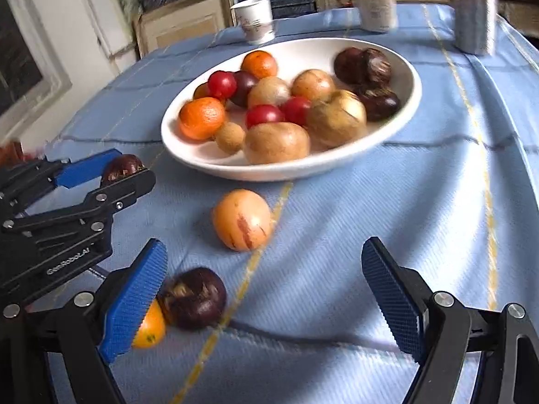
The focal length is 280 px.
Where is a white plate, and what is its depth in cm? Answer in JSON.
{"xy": [305, 54], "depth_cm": 34.8}
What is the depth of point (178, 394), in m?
0.112
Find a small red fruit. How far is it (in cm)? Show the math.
Position in the image: (259, 114)
Edges: (245, 118), (281, 110)
Span in the image = sqrt((281 - 245)^2 + (118 - 110)^2) = 37 px
Real span: about 3.1 cm
Depth = focal length * real span / span in the image = 280 * 3.1 / 37 = 23.5 cm
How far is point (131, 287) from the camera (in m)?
0.080
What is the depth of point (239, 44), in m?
0.533
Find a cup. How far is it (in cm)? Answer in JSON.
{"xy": [254, 18], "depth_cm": 46.6}
